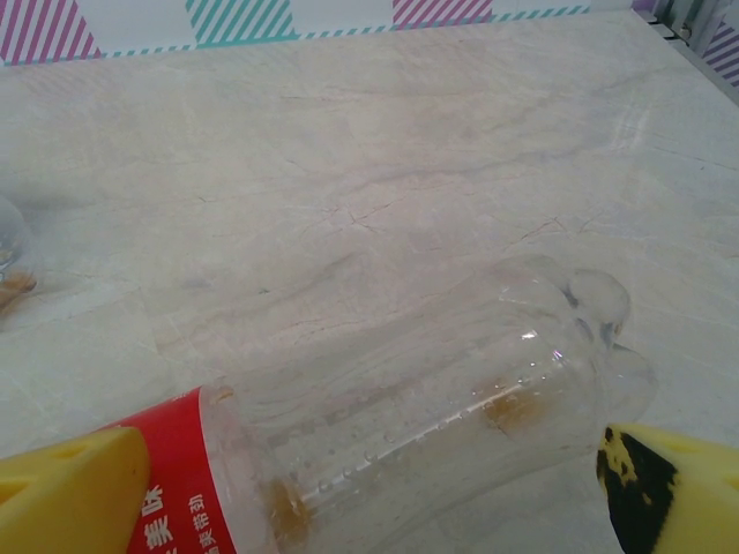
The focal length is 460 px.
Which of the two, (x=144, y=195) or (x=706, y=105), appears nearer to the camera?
(x=144, y=195)

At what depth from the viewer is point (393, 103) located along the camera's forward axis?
0.982ft

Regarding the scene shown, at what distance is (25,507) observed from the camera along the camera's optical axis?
0.063 meters

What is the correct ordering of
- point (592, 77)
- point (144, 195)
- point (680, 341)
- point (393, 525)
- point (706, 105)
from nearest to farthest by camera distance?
point (393, 525)
point (680, 341)
point (144, 195)
point (706, 105)
point (592, 77)

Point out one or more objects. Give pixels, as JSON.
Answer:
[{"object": "clear red-labelled bottle", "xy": [403, 426]}]

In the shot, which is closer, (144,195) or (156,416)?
(156,416)

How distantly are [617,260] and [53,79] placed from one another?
41.7 centimetres

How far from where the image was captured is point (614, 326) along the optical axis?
0.182 meters

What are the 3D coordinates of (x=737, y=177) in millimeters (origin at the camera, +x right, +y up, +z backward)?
(194, 53, -234)

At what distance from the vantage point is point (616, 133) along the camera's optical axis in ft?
0.866

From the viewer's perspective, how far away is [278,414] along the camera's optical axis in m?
0.166

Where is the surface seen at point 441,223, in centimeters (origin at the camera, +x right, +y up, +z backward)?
(3.8, 2.7, -22.5)

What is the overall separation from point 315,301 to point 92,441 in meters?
0.122

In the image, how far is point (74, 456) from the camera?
7.6 centimetres

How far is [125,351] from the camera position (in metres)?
0.189

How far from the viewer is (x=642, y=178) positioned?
0.237 metres

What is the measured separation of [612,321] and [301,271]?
0.441ft

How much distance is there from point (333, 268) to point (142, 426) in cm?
12.0
